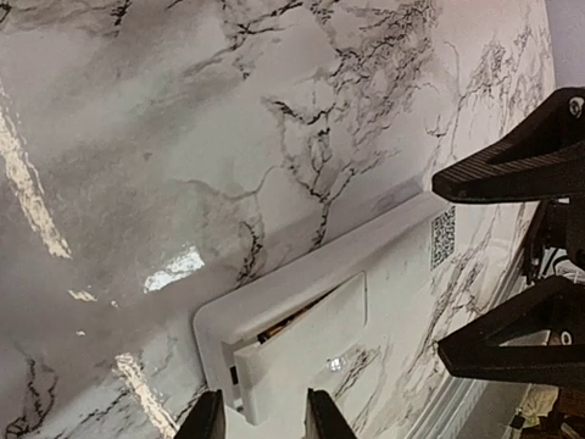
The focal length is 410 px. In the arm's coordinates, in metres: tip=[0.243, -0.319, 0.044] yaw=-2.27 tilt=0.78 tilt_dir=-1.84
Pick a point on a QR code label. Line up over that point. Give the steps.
QR code label: pixel (444, 226)
Going straight down, the gripper lands at: (221, 380)
Error right in the image ≈ 0.128 m
Error up in the image ≈ 0.025 m
Image right, in the arm's axes = (cos(yaw), sin(yaw)) = (cos(-2.27), sin(-2.27)) = (-0.644, -0.765)
Image up, in the arm's axes = (-sin(yaw), cos(yaw)) = (0.765, -0.644)
Move = error right · image right + error up · image up = 0.128 · (-0.644, -0.765) + 0.025 · (0.765, -0.644) = (-0.063, -0.114) m
New position = tip + move = (0.243, -0.319) + (-0.063, -0.114) = (0.180, -0.433) m
Distance to move = √((-0.063)² + (-0.114)²) = 0.130 m
Lined up already (within 0.02 m)? 0.130 ≥ 0.02, so no
